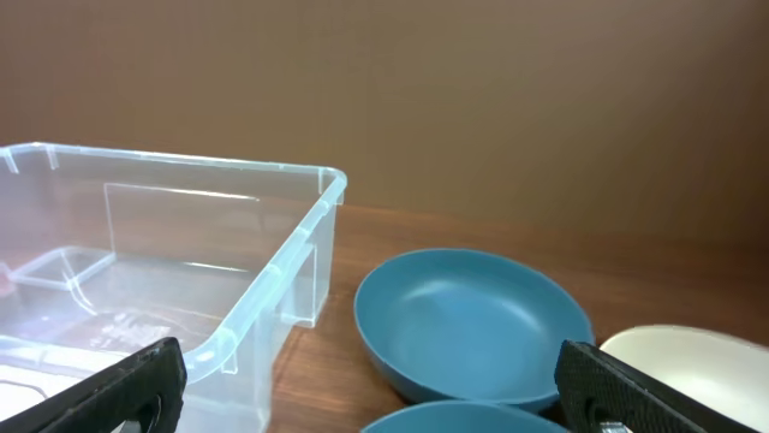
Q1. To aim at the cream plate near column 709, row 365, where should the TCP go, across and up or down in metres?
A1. Right 0.265m and down 0.169m

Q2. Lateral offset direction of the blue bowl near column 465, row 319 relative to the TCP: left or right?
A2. Right

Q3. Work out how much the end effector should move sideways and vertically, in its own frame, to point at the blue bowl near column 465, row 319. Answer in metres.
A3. Right 0.085m and down 0.192m

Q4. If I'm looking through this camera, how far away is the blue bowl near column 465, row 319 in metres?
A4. 0.400m

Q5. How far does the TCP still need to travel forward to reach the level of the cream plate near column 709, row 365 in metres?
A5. 0.164m

